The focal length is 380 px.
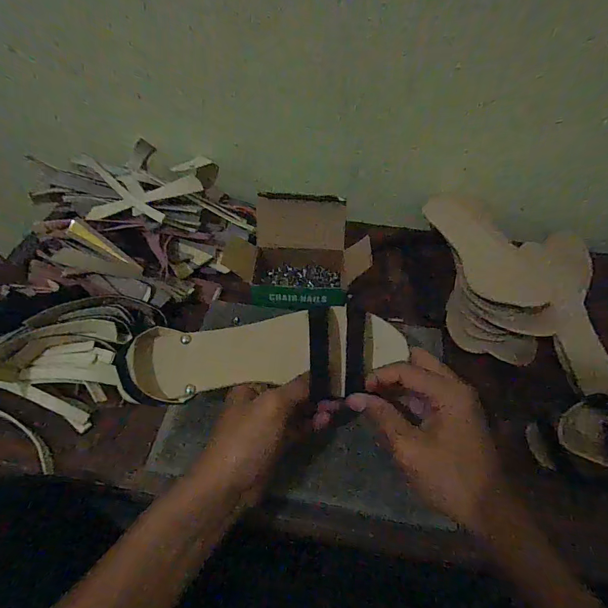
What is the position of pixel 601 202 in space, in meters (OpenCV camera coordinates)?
(0.398, -0.136, 0.508)

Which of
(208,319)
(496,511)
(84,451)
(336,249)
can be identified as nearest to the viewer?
(496,511)

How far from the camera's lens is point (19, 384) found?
0.386m

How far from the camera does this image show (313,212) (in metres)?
0.504

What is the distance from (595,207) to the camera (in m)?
0.516

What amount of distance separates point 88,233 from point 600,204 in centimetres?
68.5

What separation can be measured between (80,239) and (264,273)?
0.248 m

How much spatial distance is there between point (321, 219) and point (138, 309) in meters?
0.255

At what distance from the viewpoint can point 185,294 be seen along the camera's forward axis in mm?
482

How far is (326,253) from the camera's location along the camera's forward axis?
52.0cm

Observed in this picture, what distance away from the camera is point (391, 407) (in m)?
0.292

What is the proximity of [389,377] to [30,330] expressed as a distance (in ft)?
1.220

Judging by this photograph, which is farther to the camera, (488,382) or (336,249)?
(336,249)

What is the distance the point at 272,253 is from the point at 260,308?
86 millimetres

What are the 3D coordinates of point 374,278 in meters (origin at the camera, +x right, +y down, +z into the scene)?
(0.103, -0.038, 0.558)

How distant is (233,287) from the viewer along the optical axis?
0.498m

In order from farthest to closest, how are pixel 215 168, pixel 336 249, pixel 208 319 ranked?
1. pixel 215 168
2. pixel 336 249
3. pixel 208 319

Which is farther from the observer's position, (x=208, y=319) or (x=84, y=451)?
(x=208, y=319)

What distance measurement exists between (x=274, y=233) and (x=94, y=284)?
0.236 metres

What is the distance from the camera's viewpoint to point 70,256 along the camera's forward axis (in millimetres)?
498

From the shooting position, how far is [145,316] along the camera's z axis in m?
0.431

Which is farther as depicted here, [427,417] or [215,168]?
[215,168]

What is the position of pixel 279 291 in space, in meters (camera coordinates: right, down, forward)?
(-0.031, -0.016, 0.488)
